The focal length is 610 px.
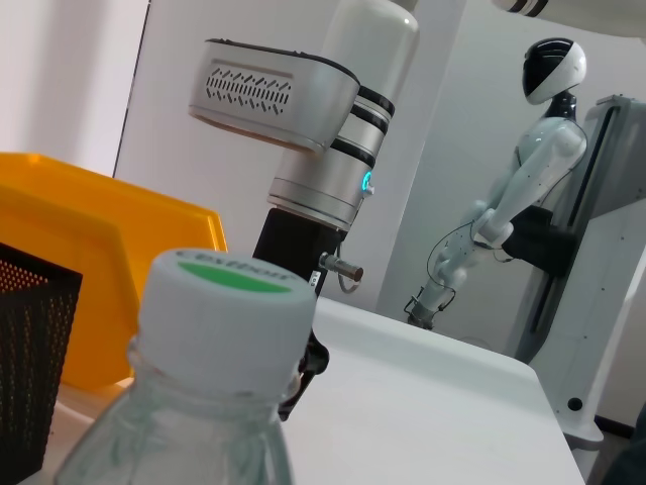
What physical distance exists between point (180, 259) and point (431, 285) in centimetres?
188.2

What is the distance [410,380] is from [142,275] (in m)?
0.267

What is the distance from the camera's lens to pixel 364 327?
71.3 cm

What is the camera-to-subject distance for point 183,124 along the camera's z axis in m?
0.832

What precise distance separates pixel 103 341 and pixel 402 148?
52.1 cm

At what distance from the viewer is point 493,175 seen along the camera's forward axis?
249.5 cm

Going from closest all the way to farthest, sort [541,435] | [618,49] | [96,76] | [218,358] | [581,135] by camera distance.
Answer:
[218,358], [541,435], [96,76], [581,135], [618,49]

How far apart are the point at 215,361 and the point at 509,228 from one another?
71.19 inches

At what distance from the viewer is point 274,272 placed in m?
0.122

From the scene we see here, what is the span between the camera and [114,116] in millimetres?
810

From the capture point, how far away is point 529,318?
2005 mm

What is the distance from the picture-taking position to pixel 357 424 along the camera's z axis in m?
0.469

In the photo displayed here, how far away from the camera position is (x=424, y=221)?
2.563 m

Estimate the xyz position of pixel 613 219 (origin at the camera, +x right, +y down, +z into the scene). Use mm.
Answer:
(874, -75, 1829)

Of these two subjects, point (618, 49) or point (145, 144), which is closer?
point (145, 144)

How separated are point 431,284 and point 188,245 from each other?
1527 millimetres

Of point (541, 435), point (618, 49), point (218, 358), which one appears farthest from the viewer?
point (618, 49)

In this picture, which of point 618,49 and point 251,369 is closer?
point 251,369

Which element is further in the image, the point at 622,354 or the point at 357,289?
the point at 622,354

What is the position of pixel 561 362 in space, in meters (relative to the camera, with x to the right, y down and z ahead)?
(0.767, 0.366, 1.939)

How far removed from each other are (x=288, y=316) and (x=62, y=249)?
325mm

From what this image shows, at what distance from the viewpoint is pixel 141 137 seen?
2.753 ft

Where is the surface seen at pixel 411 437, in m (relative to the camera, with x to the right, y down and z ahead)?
(0.073, 0.147, 0.475)
